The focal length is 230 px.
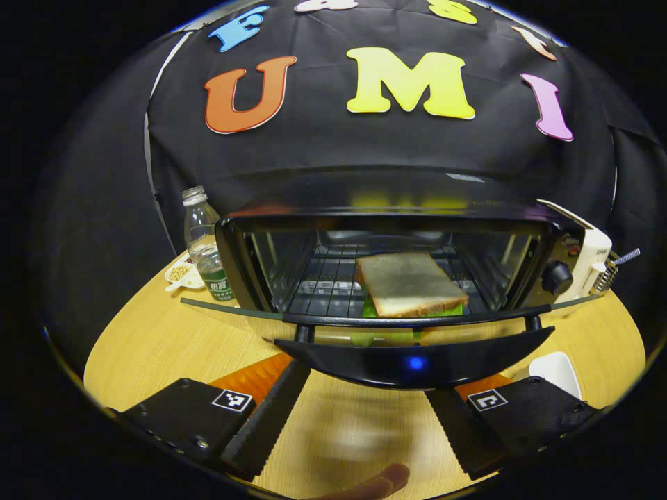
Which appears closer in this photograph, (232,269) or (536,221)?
(536,221)

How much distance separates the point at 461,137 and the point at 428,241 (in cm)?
38.6

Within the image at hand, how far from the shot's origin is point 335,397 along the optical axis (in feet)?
0.62

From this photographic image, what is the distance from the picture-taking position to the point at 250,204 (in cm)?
19.5

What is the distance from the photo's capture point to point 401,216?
0.14 m

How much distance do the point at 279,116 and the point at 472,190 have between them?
55.3 cm

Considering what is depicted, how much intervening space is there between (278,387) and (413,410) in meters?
0.17

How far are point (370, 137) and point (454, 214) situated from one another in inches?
19.13

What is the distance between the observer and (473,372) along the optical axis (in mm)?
68

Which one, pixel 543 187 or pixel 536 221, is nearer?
pixel 536 221

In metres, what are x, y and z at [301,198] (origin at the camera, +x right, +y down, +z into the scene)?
(-0.030, -0.053, 0.195)

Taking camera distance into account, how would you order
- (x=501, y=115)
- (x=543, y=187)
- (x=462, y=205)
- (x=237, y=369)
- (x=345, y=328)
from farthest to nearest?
(x=543, y=187) > (x=501, y=115) > (x=237, y=369) > (x=462, y=205) > (x=345, y=328)

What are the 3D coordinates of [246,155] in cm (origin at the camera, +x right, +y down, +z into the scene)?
(-26.3, -30.9, 55.7)

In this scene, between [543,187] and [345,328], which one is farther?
[543,187]

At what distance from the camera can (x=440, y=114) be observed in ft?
1.44

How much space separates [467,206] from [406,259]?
14.8cm

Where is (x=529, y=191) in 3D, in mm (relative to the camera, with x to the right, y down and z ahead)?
(595, -217, 463)

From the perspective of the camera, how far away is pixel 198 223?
22.3 centimetres

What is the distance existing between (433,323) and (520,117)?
0.75m

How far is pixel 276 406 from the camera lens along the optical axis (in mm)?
76

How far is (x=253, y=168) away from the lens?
1.886 feet

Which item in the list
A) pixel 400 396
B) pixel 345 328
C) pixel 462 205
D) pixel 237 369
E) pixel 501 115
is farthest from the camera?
pixel 501 115

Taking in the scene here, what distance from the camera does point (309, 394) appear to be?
0.635 feet
